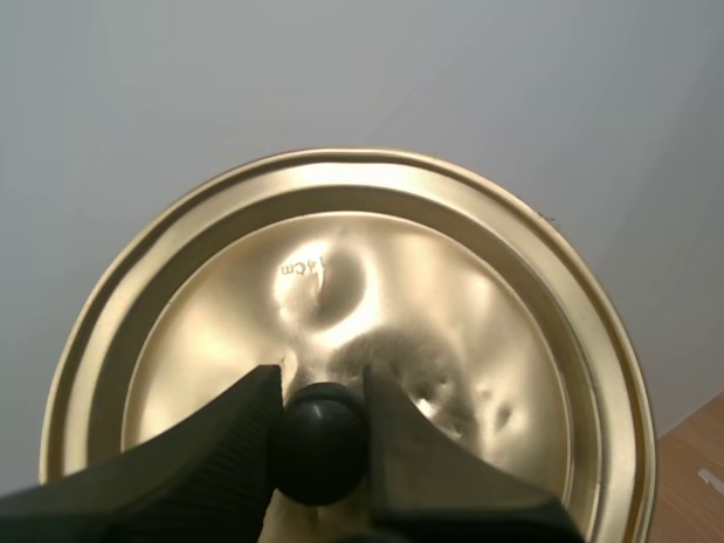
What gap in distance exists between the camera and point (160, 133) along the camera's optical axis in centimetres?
29.7

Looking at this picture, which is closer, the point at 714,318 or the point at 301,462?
the point at 301,462

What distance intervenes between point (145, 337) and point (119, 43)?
217mm

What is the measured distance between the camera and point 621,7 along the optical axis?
0.362 meters

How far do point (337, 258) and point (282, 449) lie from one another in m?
0.060

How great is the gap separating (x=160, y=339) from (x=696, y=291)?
0.585 meters

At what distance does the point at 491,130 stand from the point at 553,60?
0.245 ft

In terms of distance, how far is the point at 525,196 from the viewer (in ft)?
1.293

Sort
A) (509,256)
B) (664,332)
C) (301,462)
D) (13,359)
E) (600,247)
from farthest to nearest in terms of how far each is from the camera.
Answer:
(664,332) > (600,247) > (13,359) > (509,256) > (301,462)

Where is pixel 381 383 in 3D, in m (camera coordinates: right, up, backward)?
(0.005, -0.029, -0.118)

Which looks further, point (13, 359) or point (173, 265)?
point (13, 359)

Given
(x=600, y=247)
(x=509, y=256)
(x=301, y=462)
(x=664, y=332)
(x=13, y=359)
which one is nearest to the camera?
(x=301, y=462)

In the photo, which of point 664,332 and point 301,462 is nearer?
point 301,462

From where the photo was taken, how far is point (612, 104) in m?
0.387

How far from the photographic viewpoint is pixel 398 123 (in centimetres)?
33.8

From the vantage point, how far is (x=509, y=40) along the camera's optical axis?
0.343m

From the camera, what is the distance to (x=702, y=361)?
0.573 meters

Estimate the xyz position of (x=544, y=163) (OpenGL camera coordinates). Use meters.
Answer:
(0.158, 0.094, -0.388)

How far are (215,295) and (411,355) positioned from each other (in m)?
0.066

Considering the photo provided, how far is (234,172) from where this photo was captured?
0.145 meters

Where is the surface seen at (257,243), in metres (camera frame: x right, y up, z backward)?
(-0.034, 0.009, -0.150)

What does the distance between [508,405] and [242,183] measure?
0.107 meters

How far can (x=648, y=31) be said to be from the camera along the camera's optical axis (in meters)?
0.373
